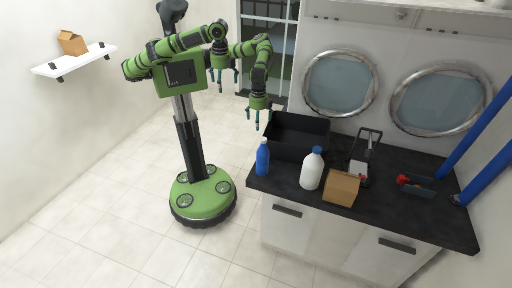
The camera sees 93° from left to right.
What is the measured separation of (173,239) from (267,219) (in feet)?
2.764

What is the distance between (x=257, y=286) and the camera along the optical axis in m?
1.704

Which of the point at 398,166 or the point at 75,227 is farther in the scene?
the point at 75,227

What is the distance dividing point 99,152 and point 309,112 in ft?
7.367

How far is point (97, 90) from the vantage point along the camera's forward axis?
92.91 inches

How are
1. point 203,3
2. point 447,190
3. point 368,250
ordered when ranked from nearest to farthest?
point 447,190, point 368,250, point 203,3

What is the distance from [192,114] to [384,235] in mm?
1377

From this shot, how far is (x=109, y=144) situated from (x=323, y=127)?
7.617 ft

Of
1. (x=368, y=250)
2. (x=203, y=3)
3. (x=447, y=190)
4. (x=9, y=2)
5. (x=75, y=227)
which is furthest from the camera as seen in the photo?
(x=203, y=3)

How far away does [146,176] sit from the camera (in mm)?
2429

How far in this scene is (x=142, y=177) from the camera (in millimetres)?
2419

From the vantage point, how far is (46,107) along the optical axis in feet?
6.467

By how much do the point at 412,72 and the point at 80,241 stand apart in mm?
2549

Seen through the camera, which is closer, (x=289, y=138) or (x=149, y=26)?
(x=289, y=138)

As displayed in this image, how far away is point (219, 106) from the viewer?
11.122 feet

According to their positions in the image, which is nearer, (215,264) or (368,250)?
(368,250)

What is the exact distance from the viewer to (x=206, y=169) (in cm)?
219.3

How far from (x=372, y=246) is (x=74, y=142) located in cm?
259.8

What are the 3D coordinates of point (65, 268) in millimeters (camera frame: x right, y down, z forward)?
(-1391, 909, 1772)

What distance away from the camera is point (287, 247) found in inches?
70.26

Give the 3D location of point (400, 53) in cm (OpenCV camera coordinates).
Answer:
(70.0, -43.8, 117.5)

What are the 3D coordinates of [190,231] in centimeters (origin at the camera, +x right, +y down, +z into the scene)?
(-54.0, 72.2, 200.1)

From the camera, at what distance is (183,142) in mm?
1771
